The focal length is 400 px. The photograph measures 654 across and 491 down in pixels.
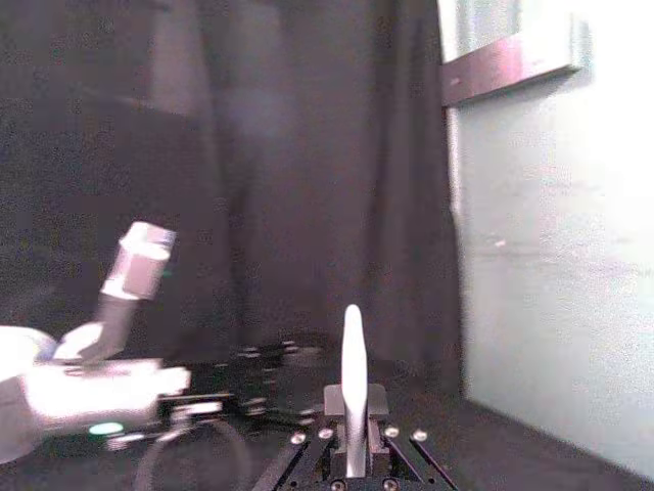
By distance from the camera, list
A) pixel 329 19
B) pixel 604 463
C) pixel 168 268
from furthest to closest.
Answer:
1. pixel 329 19
2. pixel 168 268
3. pixel 604 463

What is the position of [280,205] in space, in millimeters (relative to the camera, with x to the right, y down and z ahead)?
(-94, -85, 828)

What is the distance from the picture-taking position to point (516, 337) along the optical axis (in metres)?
0.80

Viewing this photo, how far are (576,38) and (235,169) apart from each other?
62.5 cm

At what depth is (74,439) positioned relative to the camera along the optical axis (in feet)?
1.65

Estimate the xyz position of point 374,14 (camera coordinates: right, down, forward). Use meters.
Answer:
(0.100, -0.480, 0.827)

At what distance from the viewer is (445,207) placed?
34.25 inches

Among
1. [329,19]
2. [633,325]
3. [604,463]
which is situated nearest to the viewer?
[604,463]

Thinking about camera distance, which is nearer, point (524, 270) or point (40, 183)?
point (40, 183)

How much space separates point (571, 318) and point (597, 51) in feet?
1.46

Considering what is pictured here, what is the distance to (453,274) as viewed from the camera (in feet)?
2.84

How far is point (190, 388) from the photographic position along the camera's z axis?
13.72 inches

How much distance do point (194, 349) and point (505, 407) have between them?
0.65 m

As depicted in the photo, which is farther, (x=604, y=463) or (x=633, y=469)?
(x=633, y=469)

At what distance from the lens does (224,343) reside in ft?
2.68

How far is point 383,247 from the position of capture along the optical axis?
2.915ft

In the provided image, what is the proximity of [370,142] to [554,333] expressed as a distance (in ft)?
1.70

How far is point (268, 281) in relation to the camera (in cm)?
84.2

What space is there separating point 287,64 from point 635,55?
576 mm

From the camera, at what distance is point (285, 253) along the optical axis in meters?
0.85

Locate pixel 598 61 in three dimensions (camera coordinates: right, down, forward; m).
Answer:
(0.431, -0.293, 0.633)

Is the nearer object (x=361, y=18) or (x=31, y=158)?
(x=31, y=158)

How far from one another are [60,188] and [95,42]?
9.90 inches
